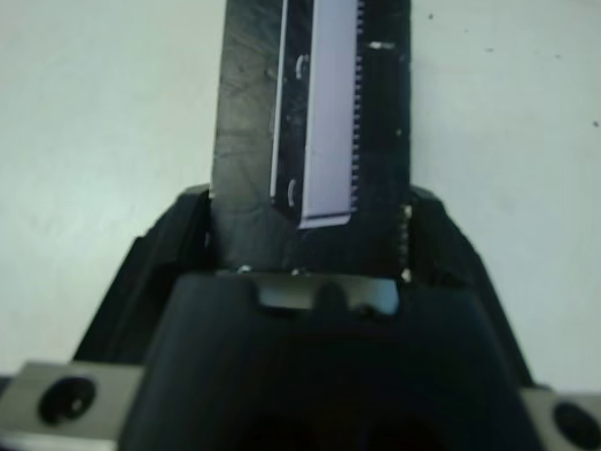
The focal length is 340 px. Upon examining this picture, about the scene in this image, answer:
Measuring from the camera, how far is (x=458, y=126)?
0.442ft

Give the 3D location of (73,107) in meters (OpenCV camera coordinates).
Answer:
(-0.077, -0.040, 0.114)

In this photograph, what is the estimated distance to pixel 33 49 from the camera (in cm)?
11.8

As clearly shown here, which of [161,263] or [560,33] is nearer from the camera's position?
[161,263]

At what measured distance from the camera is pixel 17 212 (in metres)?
0.103

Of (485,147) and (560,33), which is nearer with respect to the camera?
(485,147)

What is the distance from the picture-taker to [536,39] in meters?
0.156

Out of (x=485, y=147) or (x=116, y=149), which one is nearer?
(x=116, y=149)

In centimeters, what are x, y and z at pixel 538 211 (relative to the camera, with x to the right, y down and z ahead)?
(9.1, -0.5, 12.8)

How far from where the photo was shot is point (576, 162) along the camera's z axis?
13.8cm

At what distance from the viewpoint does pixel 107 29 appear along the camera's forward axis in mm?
125

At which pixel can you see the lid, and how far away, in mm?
(324, 80), 99 mm

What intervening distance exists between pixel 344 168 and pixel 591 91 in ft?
0.463

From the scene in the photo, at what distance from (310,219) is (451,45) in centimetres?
11.4

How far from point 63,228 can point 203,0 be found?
0.336 ft

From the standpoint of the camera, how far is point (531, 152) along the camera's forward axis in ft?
0.446

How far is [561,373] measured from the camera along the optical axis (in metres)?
0.112

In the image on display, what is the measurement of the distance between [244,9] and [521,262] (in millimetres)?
127
